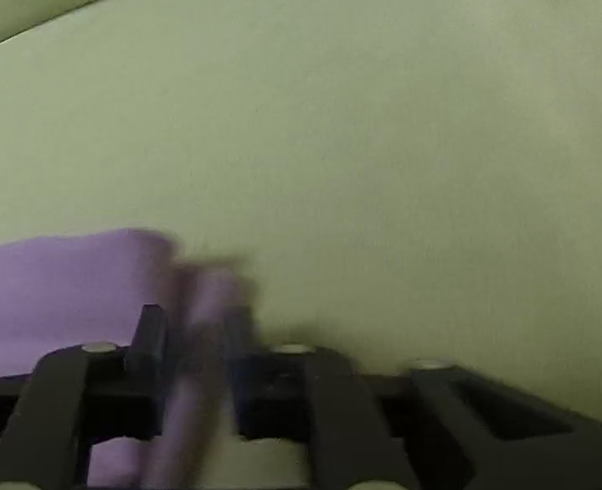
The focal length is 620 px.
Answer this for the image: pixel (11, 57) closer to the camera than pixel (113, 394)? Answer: No.
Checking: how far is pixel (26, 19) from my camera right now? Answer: 0.408 meters.
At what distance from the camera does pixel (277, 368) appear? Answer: 0.096 meters.
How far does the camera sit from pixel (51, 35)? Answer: 0.406 meters.
